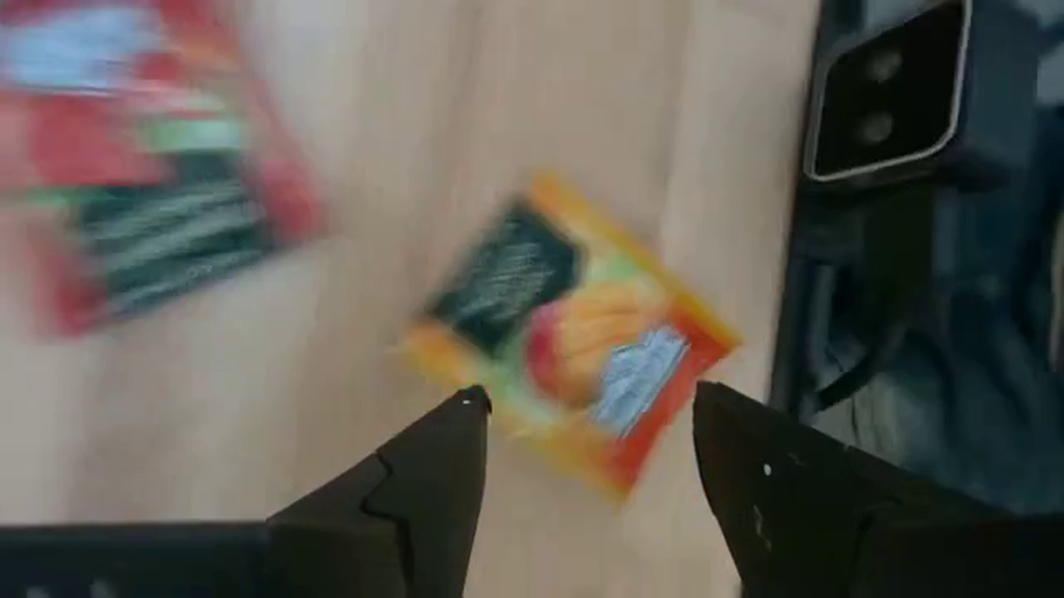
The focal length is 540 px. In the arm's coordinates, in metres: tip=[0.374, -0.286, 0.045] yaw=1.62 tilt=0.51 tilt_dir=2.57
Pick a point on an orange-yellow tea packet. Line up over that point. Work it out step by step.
Orange-yellow tea packet: pixel (572, 333)
Spot straight below the gripper: (534, 384)
Gap right in the picture ≈ 0.010 m
Gap up in the picture ≈ 0.014 m
Picture right, in the arm's axes = (cos(yaw), sin(yaw)) = (cos(1.62), sin(1.62)) = (-0.049, 0.999)
Picture up, in the arm's axes = (-sin(yaw), cos(yaw)) = (-0.999, -0.049)
Move = gap right * picture right + gap up * picture up = 0.010 * (-0.049, 0.999) + 0.014 * (-0.999, -0.049) = (-0.014, 0.009) m
Target = tip + move = (0.374, -0.286) + (-0.014, 0.009) = (0.360, -0.277) m
Length of the move = sqrt((-0.014)^2 + 0.009^2) = 0.017 m
Lined up already (within 0.02 m)? 0.017 < 0.02, so yes
